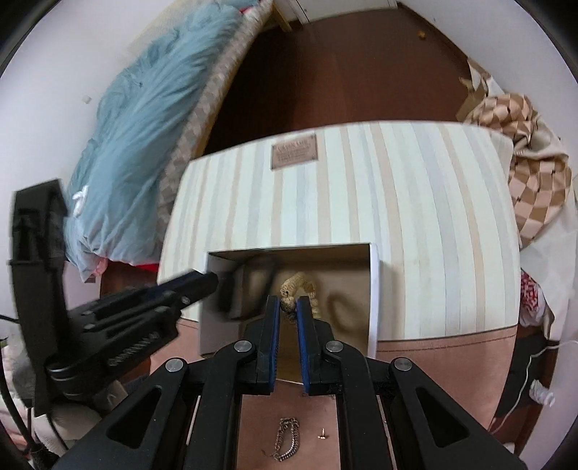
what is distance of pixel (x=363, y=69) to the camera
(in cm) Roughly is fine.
About 84 cm from the camera.

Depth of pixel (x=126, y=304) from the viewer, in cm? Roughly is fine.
Maybe 14 cm.

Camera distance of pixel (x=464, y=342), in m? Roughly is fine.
I'd estimate 0.16 m.

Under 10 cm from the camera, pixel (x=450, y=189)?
nope

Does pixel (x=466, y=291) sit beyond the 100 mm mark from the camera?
yep

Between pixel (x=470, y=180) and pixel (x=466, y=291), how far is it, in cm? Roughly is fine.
13 cm

